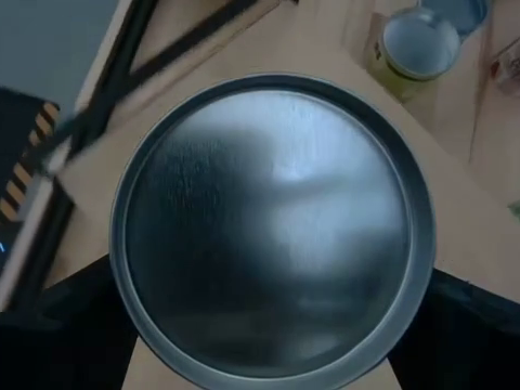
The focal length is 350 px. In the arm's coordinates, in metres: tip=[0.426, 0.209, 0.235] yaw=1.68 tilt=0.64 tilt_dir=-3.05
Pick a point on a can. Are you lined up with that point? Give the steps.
Can: pixel (414, 55)
Where the gripper would land if lowered straight down: (262, 259)
Gap right in the picture ≈ 0.146 m
Gap up in the picture ≈ 0.186 m
Picture right, in the arm's axes = (cos(yaw), sin(yaw)) = (cos(1.68), sin(1.68)) = (-0.109, 0.994)
Picture up, in the arm's axes = (-sin(yaw), cos(yaw)) = (-0.994, -0.109)
Move = gap right * picture right + gap up * picture up = 0.146 * (-0.109, 0.994) + 0.186 * (-0.994, -0.109) = (-0.201, 0.125) m
Goal = tip + move = (0.426, 0.209) + (-0.201, 0.125) = (0.225, 0.334) m
Length of the move = sqrt((-0.201)^2 + 0.125^2) = 0.237 m
Lined up (within 0.02 m)? 0.237 >= 0.02, so no
